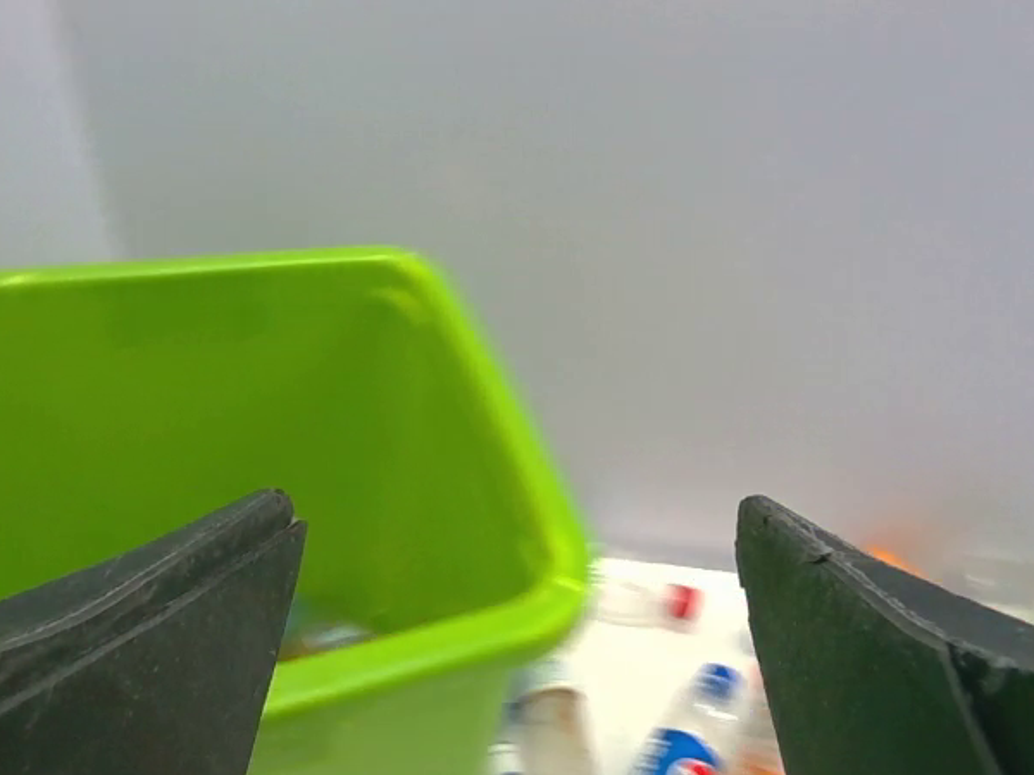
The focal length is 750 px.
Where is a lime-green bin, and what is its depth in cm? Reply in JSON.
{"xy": [57, 405], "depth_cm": 43.6}
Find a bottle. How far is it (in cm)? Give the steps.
Position in the image: (707, 705)
Opposite edges: (649, 737), (721, 767)
Apparent size = √((721 - 649)² + (767 - 737)²) = 78 px
True size ≈ 6.0 cm
Distance from the camera = focal length × true size / apparent size = 750 × 6.0 / 78 = 57.7 cm
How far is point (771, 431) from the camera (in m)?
0.68
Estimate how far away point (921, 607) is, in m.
0.09
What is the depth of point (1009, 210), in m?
0.54
